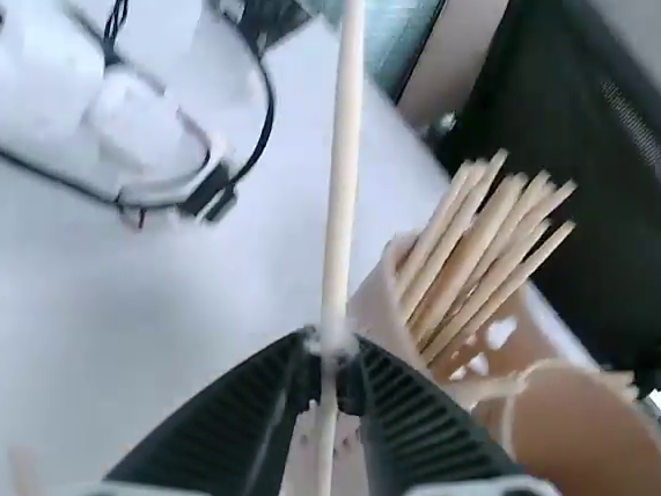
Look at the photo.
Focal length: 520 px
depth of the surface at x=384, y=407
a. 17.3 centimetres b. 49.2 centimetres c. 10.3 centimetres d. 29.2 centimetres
c. 10.3 centimetres
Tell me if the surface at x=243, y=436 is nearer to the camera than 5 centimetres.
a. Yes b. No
b. No
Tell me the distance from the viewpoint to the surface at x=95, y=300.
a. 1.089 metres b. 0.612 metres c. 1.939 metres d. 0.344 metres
d. 0.344 metres
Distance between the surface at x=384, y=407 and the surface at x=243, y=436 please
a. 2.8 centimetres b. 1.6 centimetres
a. 2.8 centimetres
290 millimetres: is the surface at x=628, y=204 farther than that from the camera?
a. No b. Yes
b. Yes
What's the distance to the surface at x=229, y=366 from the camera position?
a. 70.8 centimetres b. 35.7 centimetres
b. 35.7 centimetres
